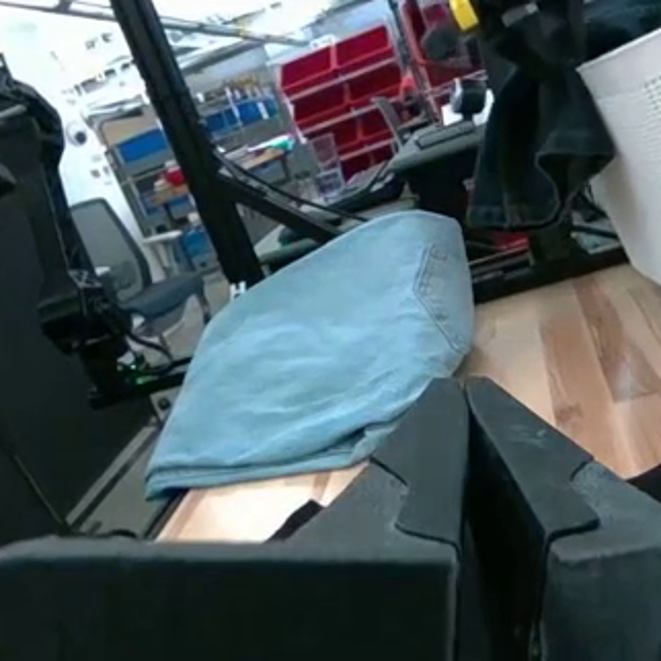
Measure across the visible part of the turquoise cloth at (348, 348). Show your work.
Real size ≈ 35.3 cm
Edge pixels: (150, 461), (468, 281)
Size in pixels = √((468 - 150)² + (461 - 281)²) = 365 px
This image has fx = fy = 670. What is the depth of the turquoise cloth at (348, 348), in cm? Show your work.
Distance from the camera = focal length × real size / size in pixels = 670 × 35.3 / 365 = 64.8 cm
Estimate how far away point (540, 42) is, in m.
0.478
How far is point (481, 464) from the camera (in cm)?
8.4
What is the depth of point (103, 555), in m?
0.034
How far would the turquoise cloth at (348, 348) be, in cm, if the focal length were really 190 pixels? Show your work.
Distance from the camera = focal length × real size / size in pixels = 190 × 35.3 / 365 = 18.4 cm
